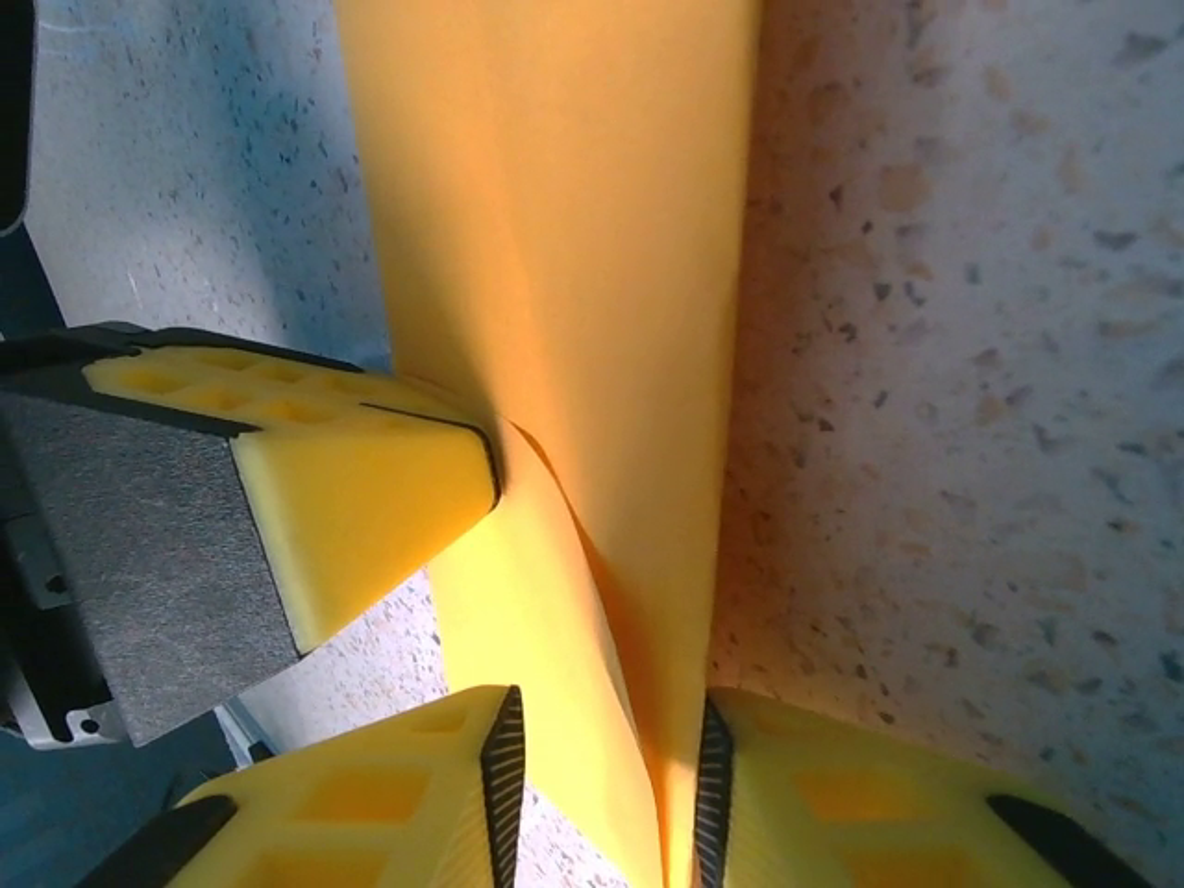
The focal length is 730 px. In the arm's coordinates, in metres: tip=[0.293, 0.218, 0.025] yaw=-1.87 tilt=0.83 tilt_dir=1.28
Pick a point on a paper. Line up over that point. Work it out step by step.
Paper: at (552, 147)
Going straight down, the gripper lands at: (685, 662)
Error right in the image ≈ -0.025 m
Error up in the image ≈ 0.067 m
Image right, in the arm's axes = (cos(yaw), sin(yaw)) = (cos(-1.87), sin(-1.87)) = (-0.295, -0.956)
Image up, in the arm's axes = (-sin(yaw), cos(yaw)) = (0.956, -0.295)
Move = error right × image right + error up × image up = -0.025 × (-0.295, -0.956) + 0.067 × (0.956, -0.295) = (0.071, 0.004) m
Target = tip + move = (0.293, 0.218) + (0.071, 0.004) = (0.364, 0.222) m
Distance to move = √(0.071² + 0.004²) = 0.071 m
Lined up to begin with (within 0.02 m)? 0.071 ≥ 0.02, so no
